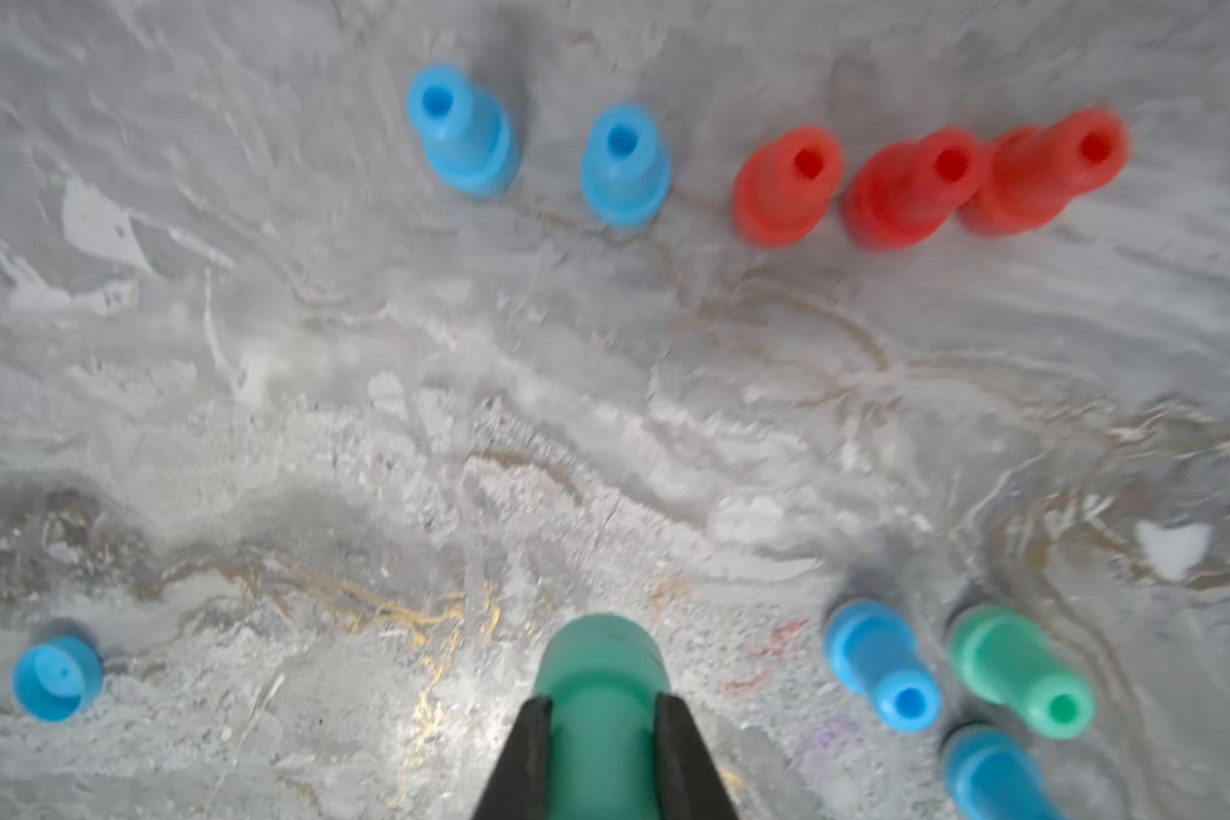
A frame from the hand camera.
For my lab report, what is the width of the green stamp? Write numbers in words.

Two centimetres

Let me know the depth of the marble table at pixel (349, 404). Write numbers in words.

Nineteen centimetres

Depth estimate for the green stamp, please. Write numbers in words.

Fifteen centimetres

